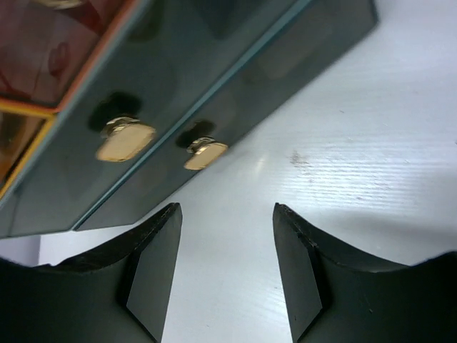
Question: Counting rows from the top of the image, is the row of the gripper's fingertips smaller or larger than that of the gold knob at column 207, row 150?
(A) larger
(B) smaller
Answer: A

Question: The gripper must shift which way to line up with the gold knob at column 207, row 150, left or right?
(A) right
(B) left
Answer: B

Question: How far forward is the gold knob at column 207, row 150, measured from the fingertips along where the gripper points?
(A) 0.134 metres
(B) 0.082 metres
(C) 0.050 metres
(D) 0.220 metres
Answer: B

